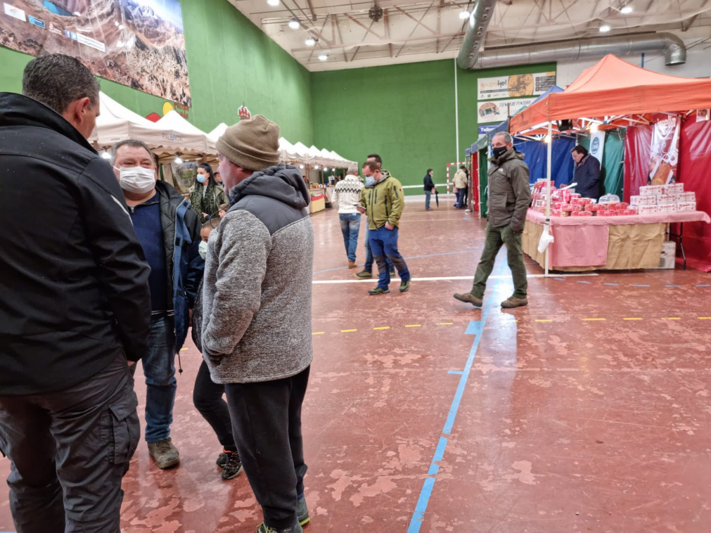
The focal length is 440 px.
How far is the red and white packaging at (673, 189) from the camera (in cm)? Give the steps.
Edges: (661, 190), (683, 187)
Physical size: about 30.2 cm
Apparent size = sqrt((683 - 661)^2 + (190 - 187)^2) = 22 px
Depth = focal length * physical size / apparent size = 440 * 30.2 / 22 = 604.0 cm
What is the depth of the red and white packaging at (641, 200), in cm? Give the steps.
Edges: (630, 200), (656, 200)
Physical size: about 37.0 cm
Apparent size = 656 - 630 = 26 px
Depth = focal length * physical size / apparent size = 440 * 37.0 / 26 = 626.2 cm
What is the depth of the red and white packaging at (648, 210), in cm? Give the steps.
Edges: (637, 210), (657, 209)
Physical size: about 28.3 cm
Apparent size = sqrt((657 - 637)^2 + (210 - 209)^2) = 20 px
Depth = focal length * physical size / apparent size = 440 * 28.3 / 20 = 622.6 cm
